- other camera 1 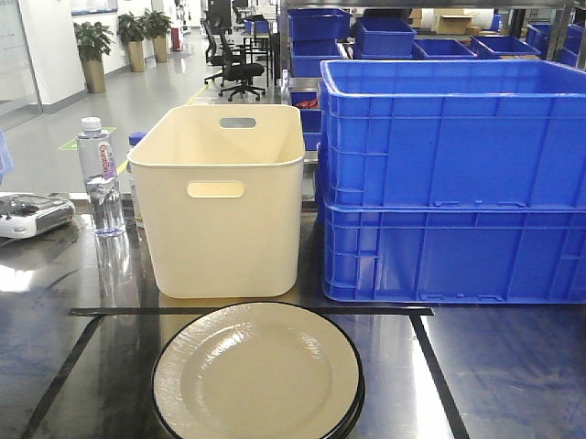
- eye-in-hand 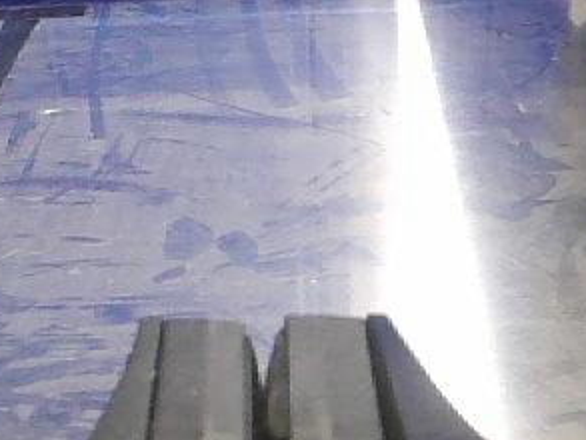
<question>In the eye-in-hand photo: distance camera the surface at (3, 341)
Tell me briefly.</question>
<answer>Around 24.7 centimetres.</answer>
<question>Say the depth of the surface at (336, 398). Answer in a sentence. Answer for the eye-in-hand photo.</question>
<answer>The camera is 9.9 centimetres from the surface at (336, 398).</answer>
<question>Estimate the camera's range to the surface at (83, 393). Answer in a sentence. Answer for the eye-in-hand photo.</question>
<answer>I'd estimate 23.0 centimetres.</answer>
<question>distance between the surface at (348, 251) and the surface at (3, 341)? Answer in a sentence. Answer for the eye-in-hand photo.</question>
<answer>That's roughly 9.4 centimetres.</answer>
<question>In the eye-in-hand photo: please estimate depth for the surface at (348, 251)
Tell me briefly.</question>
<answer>Depth: 27.6 centimetres.</answer>
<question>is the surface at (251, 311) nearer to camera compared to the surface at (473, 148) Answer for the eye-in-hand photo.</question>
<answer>Yes</answer>
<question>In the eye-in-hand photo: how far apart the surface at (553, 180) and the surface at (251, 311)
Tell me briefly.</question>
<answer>11.1 centimetres or so.</answer>
